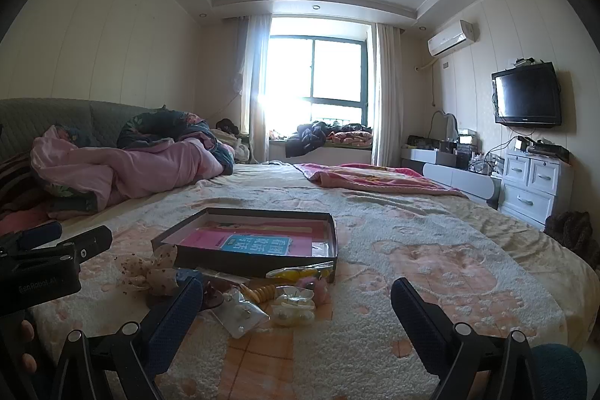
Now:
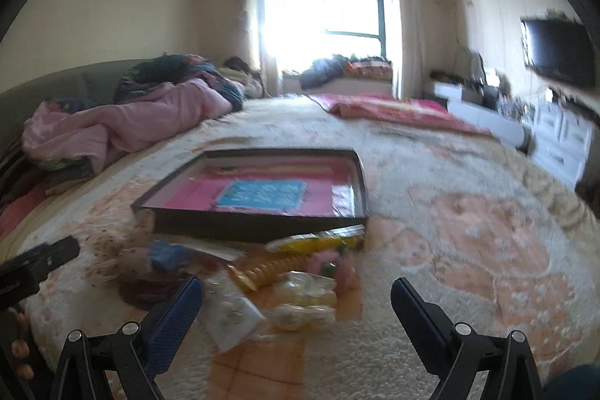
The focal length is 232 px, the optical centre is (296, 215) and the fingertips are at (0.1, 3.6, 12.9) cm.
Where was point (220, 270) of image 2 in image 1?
[232, 288]
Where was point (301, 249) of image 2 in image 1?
[290, 277]
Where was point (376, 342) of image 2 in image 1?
[343, 332]
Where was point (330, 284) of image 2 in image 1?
[311, 294]
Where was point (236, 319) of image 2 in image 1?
[247, 316]
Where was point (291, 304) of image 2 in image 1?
[284, 305]
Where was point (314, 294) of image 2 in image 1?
[300, 300]
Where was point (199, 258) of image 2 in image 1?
[216, 281]
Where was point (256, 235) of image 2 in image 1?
[255, 270]
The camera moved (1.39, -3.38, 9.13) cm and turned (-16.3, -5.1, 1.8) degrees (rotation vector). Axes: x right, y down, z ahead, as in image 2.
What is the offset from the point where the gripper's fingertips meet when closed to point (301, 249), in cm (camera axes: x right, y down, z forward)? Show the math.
Same point in image 1: (290, 277)
Lens distortion: small
With the camera's turn undone = (290, 277) rotated by (16.3, 5.1, -1.8) degrees = (312, 209)
Disparity in y = 209 - 249 = -40 px
Pixels from centre = 209 - 215 = -6 px
Depth = (focal length * move down - pixels from centre * move ahead) / disparity = (232 * (-3.38) - (-6) * 9.13) / (-40) = (-784.16 - (-54.78)) / (-40) = -729.38 / (-40) = 18.2 cm
Right of the camera = (x - centre x) * depth / focal length = (301 - 296) * 18.2 / 232 = 0.4 cm
Down from the camera = (y - centre y) * depth / focal length = (249 - 215) * 18.2 / 232 = 2.7 cm
Offset = (right, down, depth) - fingertips = (0.4, 2.7, 18.2) - (0.1, 3.6, 12.9) = (0.3, -0.9, 5.3) cm
Between the fingers? no
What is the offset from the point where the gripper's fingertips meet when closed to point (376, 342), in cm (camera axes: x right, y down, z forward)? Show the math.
Same point in image 1: (343, 332)
Lens distortion: large, but it has little effect on this depth
With the camera's turn undone = (343, 332) rotated by (16.3, 5.1, -1.8) degrees = (362, 258)
Disparity in y = 258 - 342 = -84 px
Pixels from centre = 258 - 215 = 43 px
Depth = (focal length * move down - pixels from centre * move ahead) / disparity = (232 * (-3.38) - 43 * 9.13) / (-84) = (-784.16 - 392.59) / (-84) = -1176.75 / (-84) = 14.0 cm
Right of the camera ≈ 5.7 cm
Down from the camera ≈ 9.1 cm
Offset = (right, down, depth) - fingertips = (5.7, 9.1, 14.0) - (0.1, 3.6, 12.9) = (5.6, 5.5, 1.1) cm
Between the fingers? no
